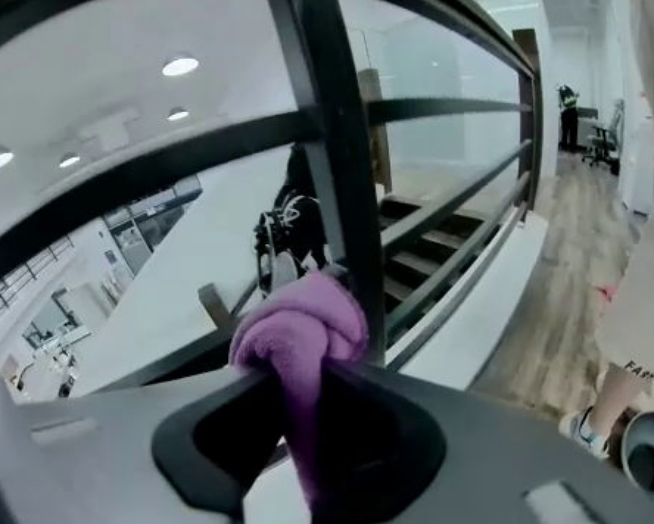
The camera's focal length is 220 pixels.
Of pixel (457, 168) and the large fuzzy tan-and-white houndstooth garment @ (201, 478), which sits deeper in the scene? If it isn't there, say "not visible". not visible
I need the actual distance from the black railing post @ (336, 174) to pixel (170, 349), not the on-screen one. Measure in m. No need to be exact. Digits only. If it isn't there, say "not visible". 2.1
